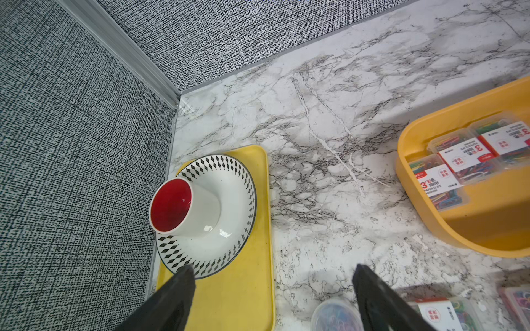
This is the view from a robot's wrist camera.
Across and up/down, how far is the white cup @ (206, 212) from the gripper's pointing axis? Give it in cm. It's 10.4 cm to the left and 10.7 cm down in the gripper's frame.
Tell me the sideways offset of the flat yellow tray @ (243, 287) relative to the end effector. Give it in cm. Estimate: 4.2 cm to the left.
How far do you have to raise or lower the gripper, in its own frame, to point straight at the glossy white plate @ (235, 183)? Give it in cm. Go 9.2 cm down.
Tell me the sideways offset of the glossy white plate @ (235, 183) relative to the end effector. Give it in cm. Estimate: 6.5 cm to the left.
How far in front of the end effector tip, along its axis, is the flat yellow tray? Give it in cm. 11.6 cm more.
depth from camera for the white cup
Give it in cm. Its depth is about 30.0 cm.
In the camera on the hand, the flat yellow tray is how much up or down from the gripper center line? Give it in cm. Approximately 19.5 cm down.
